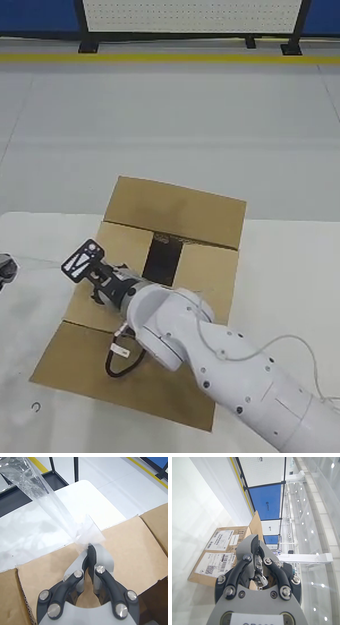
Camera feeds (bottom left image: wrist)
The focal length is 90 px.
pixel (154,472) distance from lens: 1596 mm
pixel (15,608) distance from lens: 111 mm
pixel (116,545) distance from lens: 154 mm
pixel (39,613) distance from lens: 60 mm
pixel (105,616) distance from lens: 55 mm
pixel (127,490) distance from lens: 1323 mm
